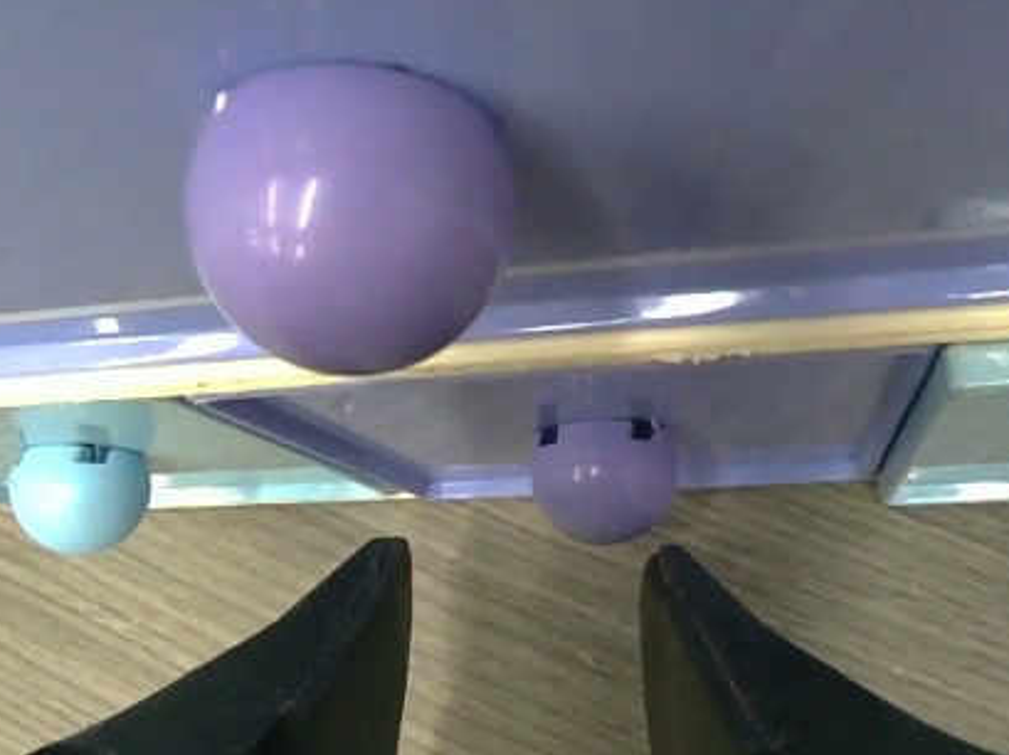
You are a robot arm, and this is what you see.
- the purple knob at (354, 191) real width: 0.02 meters
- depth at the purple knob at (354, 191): 0.06 meters
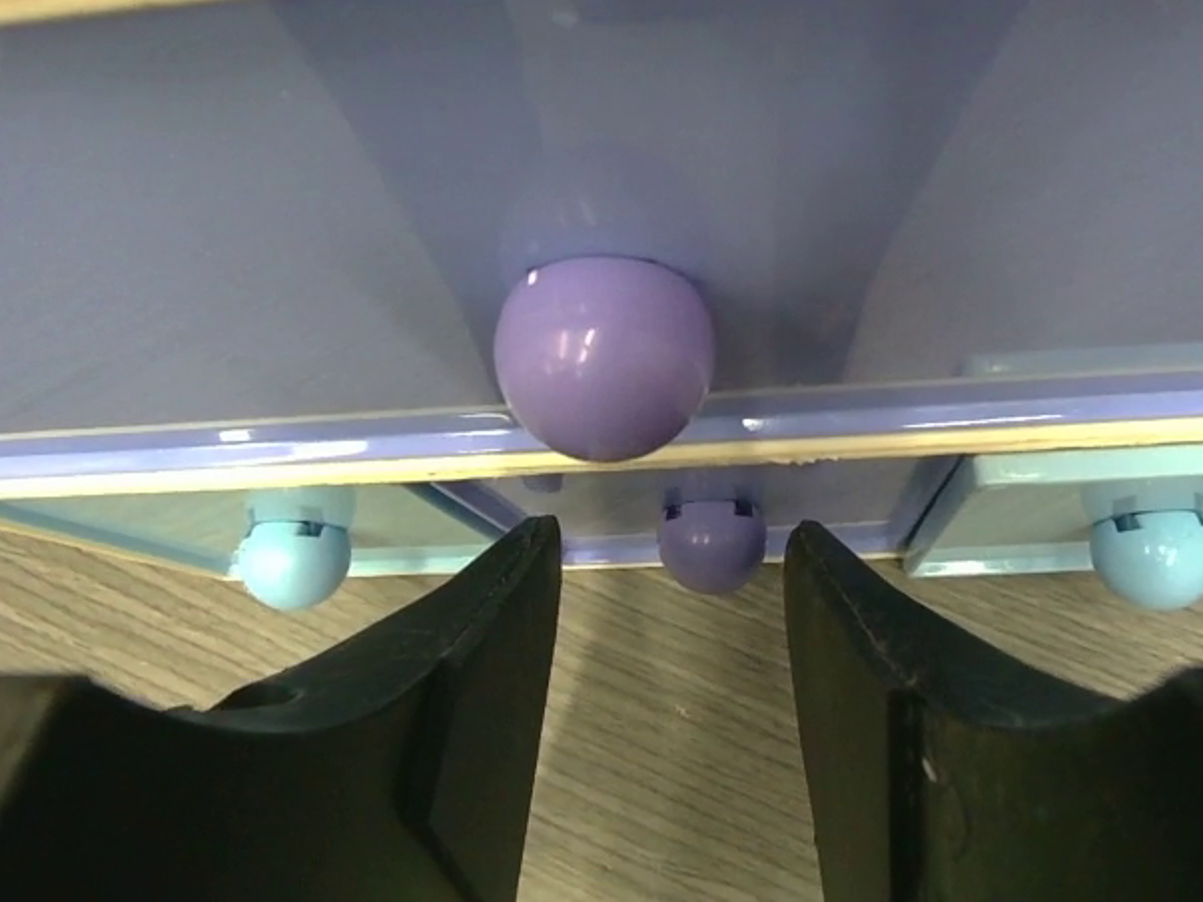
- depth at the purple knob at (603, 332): 0.08 meters
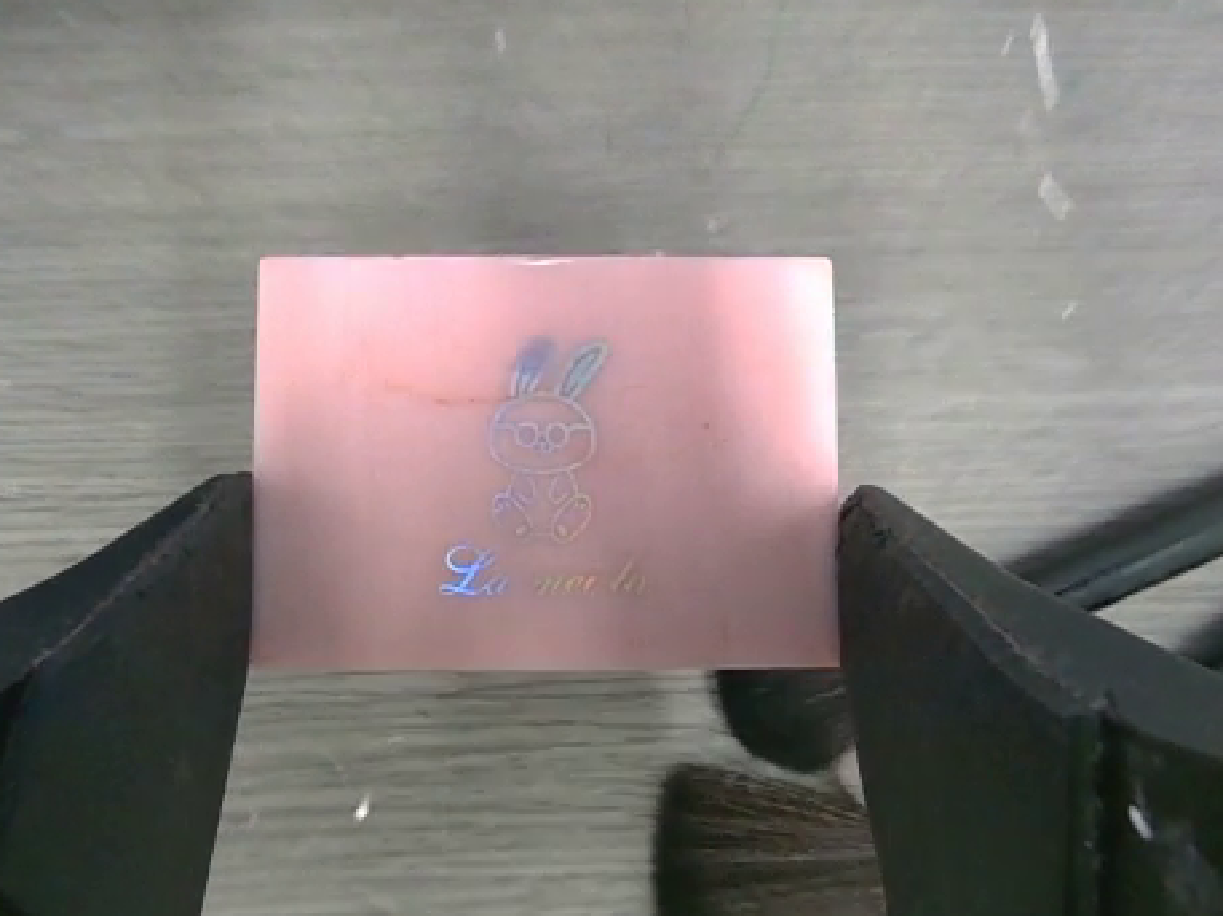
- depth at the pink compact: 0.14 meters
